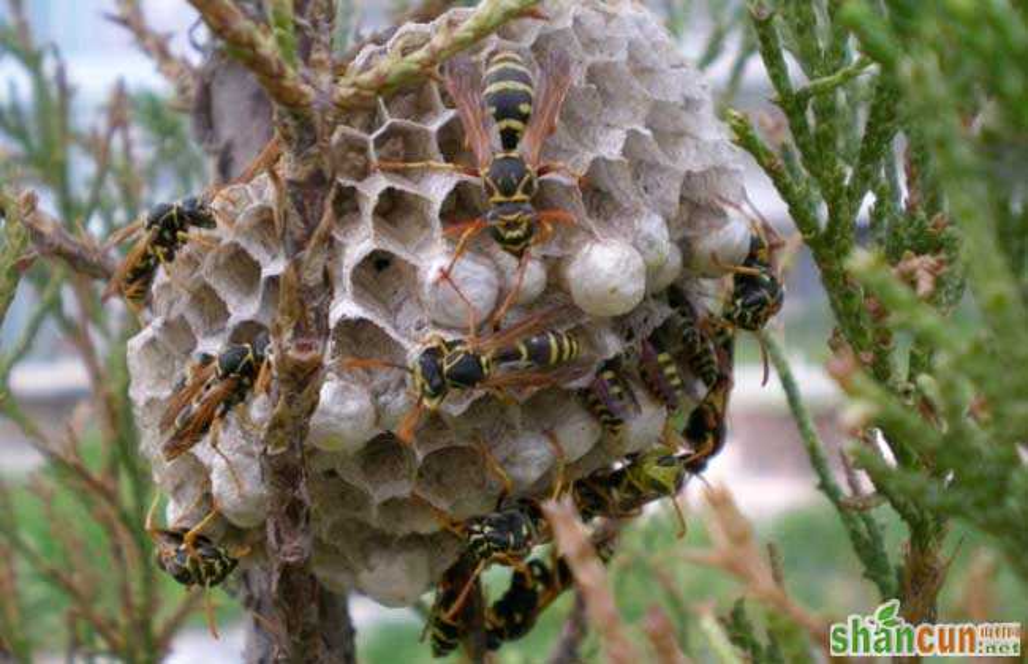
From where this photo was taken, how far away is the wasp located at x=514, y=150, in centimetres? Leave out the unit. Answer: 14.3
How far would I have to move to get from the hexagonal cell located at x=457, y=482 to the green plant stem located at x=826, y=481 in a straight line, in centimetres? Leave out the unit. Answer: 3.3
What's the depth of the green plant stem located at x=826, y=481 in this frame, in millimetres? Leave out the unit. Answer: 164
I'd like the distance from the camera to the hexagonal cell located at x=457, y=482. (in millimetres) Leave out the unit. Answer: 149
